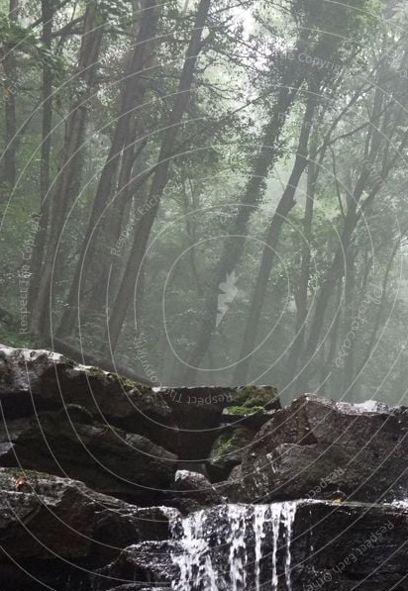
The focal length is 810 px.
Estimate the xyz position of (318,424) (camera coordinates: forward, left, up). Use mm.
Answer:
(13164, -1879, -2115)

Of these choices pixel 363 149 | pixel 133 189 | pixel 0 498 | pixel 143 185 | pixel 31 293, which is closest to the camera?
pixel 0 498

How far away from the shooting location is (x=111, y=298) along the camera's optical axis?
27846mm

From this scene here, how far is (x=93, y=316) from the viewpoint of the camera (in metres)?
25.7

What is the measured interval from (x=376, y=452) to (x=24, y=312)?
39.1 feet

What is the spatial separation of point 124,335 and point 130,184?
299 inches

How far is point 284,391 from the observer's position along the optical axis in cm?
3404

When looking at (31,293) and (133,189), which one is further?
(133,189)

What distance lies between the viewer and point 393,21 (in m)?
35.9

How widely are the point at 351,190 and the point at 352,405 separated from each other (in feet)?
86.1

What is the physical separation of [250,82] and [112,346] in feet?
47.4

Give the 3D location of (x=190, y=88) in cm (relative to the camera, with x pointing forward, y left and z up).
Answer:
(2779, 45, 703)

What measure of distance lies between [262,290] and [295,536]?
21577 millimetres

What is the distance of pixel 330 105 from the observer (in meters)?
36.6

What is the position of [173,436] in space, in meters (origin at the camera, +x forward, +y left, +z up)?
(14.02, 0.53, -2.45)

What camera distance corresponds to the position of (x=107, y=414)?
43.2 ft

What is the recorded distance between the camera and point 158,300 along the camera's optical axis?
36931mm

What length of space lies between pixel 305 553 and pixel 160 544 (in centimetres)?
188

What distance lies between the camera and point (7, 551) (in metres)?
9.71

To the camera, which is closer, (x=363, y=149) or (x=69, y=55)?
(x=69, y=55)

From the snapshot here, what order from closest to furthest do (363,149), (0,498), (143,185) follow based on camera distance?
(0,498) < (143,185) < (363,149)

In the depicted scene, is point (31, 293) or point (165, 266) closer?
point (31, 293)

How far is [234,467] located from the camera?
13647 millimetres
